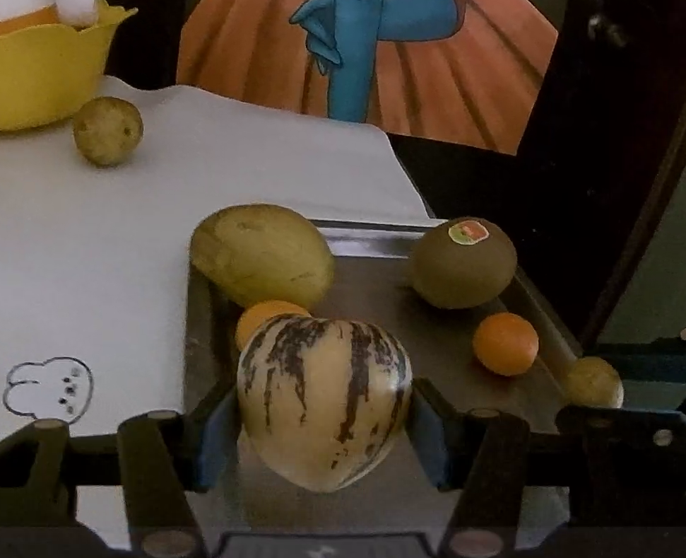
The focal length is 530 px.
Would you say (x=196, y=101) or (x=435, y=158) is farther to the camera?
(x=435, y=158)

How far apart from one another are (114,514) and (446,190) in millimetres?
844

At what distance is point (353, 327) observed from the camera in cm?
14.5

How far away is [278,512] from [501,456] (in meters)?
0.115

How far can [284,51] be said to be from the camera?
73.2 cm

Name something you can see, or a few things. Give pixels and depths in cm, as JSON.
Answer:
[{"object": "sticker", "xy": [469, 232], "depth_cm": 27.8}, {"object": "striped cream fruit", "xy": [323, 403], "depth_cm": 13.0}, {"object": "large yellow-green fruit", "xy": [263, 254], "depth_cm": 23.6}, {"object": "metal tray", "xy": [537, 303], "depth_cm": 29.9}, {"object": "yellow basket", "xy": [18, 73], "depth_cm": 32.3}, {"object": "white counter", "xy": [49, 226], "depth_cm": 28.7}]

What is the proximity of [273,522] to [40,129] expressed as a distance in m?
0.392

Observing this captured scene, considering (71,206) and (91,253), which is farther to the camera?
(71,206)

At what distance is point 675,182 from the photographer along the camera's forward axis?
2.216 feet

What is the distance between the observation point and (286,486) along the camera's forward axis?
187mm

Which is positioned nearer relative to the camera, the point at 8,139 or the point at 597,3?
the point at 8,139

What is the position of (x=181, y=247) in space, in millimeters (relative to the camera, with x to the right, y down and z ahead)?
(-95, -18, 299)

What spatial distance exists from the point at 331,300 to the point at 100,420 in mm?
141

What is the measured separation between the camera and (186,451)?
10.3 cm

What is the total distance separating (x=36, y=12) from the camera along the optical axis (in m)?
0.337

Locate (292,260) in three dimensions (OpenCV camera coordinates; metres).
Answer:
(-0.023, -0.008, 0.240)

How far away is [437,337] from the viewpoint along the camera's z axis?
0.917 feet

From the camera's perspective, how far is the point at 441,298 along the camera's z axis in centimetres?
28.4
